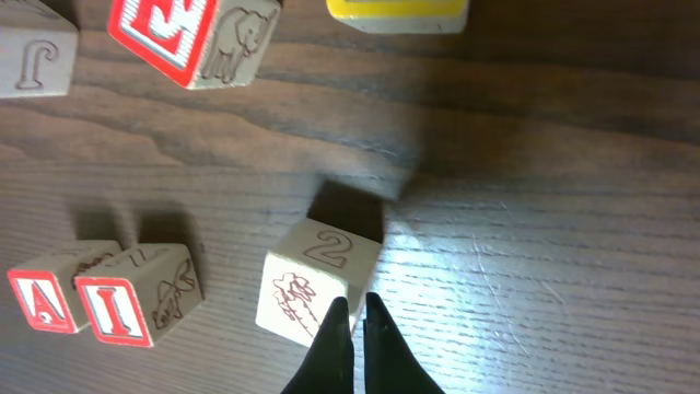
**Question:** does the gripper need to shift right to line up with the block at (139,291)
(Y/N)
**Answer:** N

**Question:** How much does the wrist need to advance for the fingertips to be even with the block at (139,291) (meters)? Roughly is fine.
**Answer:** 0.03 meters forward.

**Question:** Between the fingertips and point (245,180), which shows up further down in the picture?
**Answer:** In the picture, the fingertips appear further down.

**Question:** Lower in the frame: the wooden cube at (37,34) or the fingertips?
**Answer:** In the frame, the fingertips appear lower than the wooden cube at (37,34).

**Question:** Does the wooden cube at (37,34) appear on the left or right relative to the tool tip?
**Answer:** The wooden cube at (37,34)? left.

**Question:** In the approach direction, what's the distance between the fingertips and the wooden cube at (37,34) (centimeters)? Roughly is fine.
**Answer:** About 6 centimeters, forward only.

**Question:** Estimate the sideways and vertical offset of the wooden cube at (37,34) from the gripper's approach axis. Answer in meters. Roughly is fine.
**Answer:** Move 0.11 meters left and 0.07 meters up.

